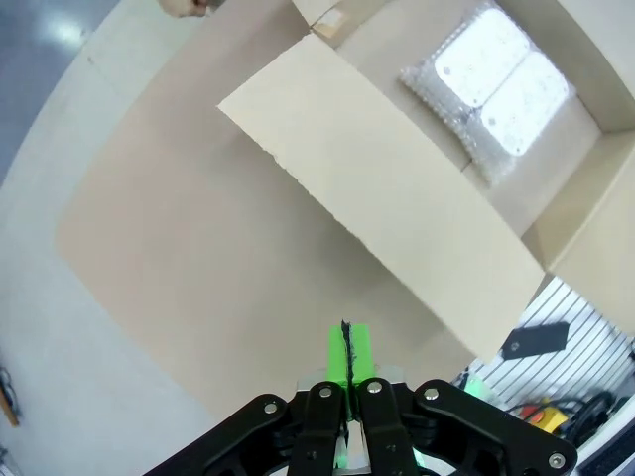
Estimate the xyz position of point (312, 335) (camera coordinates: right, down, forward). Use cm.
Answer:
(-0.3, 12.6, 46.8)

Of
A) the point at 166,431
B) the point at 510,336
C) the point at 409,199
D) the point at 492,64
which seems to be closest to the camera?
the point at 409,199

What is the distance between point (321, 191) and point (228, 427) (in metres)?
0.216

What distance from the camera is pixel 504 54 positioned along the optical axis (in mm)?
328

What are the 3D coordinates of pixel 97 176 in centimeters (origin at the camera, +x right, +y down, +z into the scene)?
(-31.9, -9.6, 45.9)

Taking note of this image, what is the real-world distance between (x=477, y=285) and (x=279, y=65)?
0.872 ft

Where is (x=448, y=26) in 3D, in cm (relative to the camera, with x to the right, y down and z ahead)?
(17.7, -28.2, 39.0)

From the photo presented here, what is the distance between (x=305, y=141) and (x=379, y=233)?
3.80 inches

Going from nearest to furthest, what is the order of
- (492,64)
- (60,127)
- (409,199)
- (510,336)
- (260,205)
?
(409,199) < (492,64) < (260,205) < (510,336) < (60,127)

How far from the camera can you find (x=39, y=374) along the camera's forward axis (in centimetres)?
156.9

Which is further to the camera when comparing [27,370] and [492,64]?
[27,370]

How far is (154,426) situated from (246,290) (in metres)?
1.516

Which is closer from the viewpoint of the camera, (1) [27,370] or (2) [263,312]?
(2) [263,312]

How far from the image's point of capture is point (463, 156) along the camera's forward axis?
0.417m

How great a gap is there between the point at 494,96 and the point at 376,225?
0.211 m

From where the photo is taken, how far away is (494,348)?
0.983 feet

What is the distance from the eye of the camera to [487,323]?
0.301m

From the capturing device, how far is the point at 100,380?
149.8 centimetres

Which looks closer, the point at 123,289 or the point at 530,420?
the point at 123,289

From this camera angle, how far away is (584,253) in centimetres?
30.9

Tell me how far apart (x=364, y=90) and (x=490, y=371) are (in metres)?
0.574

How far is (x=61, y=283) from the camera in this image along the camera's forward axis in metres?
1.440

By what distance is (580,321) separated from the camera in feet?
1.908
